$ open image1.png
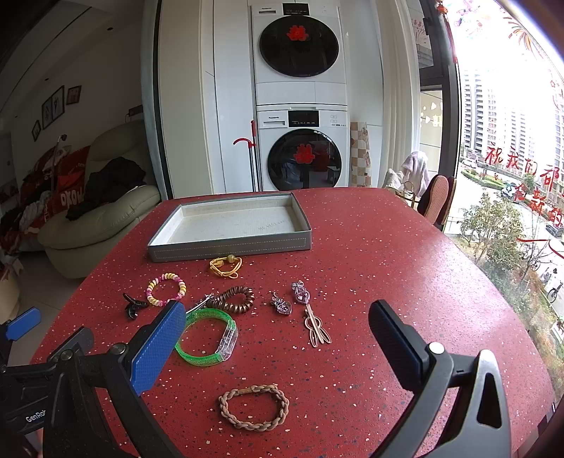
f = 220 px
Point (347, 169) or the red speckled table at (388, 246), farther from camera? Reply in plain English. Probably point (347, 169).
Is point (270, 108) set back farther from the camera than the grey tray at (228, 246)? Yep.
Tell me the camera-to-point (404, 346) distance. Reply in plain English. I'd estimate 66 mm.
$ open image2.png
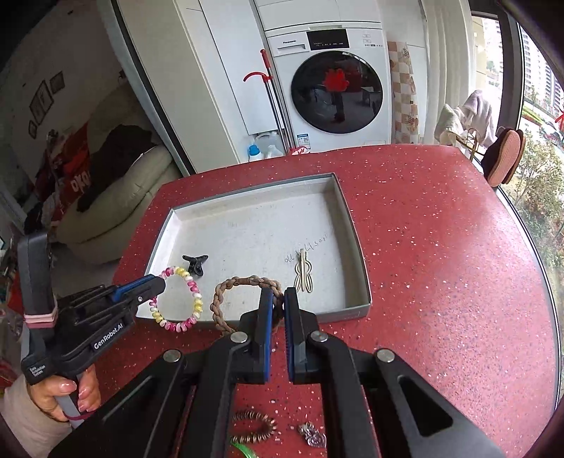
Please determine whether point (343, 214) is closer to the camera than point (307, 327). Nope.
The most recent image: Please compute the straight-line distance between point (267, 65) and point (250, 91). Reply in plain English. Roughly 311 mm in a straight line.
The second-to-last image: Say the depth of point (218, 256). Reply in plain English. Roughly 358 mm from the viewpoint.
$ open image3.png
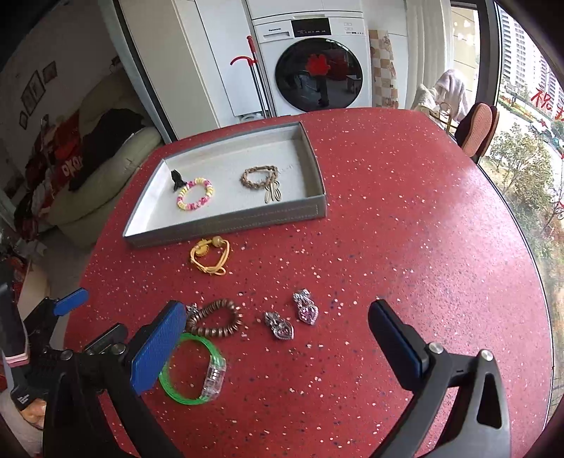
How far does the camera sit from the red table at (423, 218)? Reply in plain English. Its depth is about 224 mm.
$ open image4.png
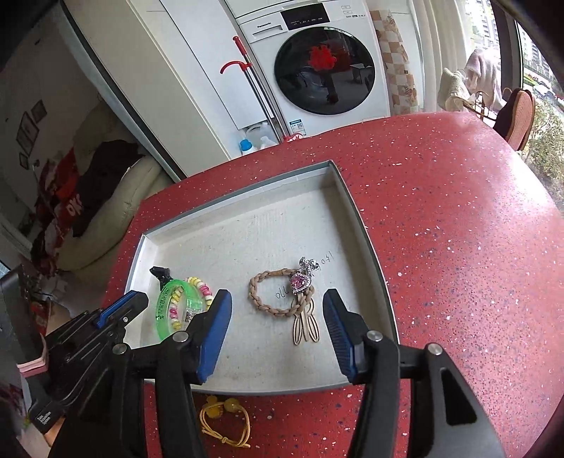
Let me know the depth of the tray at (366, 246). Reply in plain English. Its depth is about 161 mm.
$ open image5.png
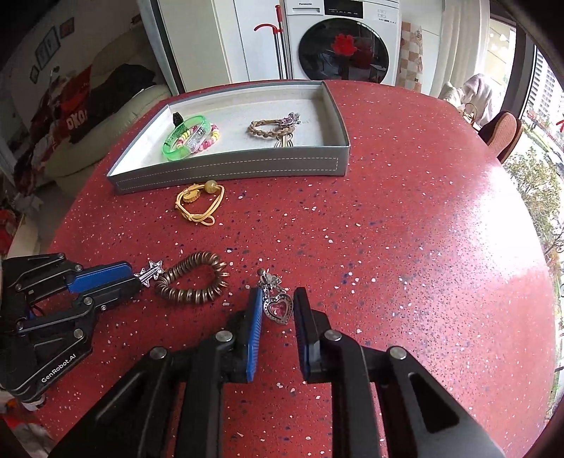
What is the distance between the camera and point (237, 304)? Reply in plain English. I'd say 150 mm.
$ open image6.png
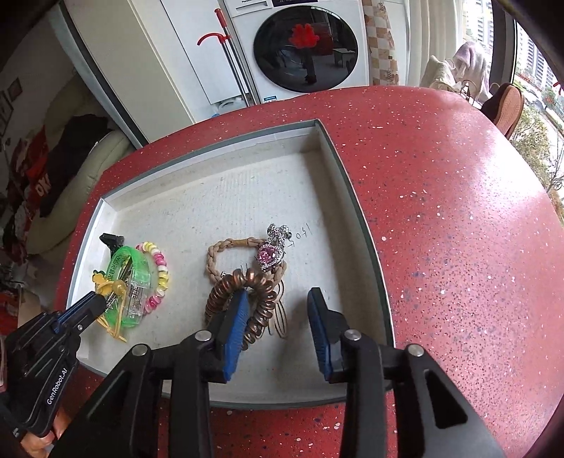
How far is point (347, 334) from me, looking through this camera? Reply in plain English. It's roughly 76 mm from the lens.
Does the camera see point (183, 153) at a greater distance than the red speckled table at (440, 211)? Yep.
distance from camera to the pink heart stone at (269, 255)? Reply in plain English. About 141 mm from the camera.
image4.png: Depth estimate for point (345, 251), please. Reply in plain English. About 193 mm from the camera.
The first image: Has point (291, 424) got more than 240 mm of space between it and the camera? Nope.
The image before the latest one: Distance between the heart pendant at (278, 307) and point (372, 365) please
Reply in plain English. Straight line: 75 mm.
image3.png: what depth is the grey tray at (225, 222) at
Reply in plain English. I'd say 252 mm.
